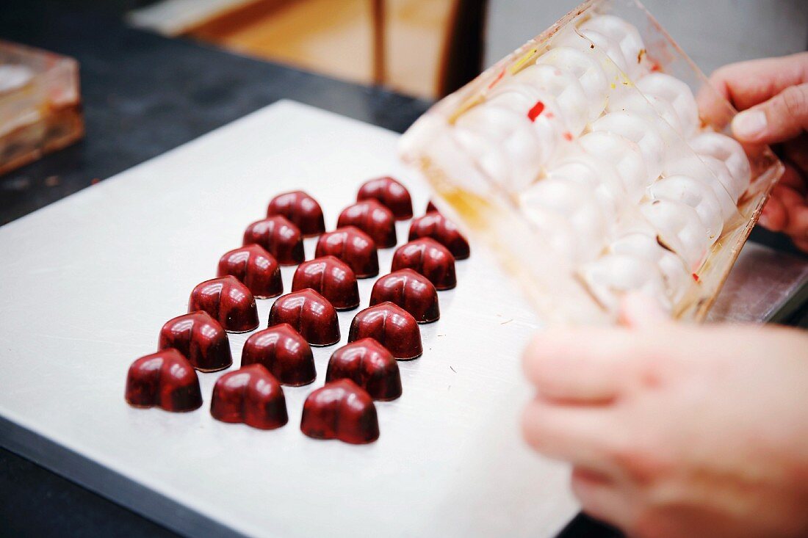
(1) To pick up the glossy red chocolate located at column 250, row 398, how wide is it across, in centimetres? Number only.
Solution: 2.9
(2) Range to the glossy red chocolate located at column 250, row 398, in centimetres? Number only.
Solution: 49.9
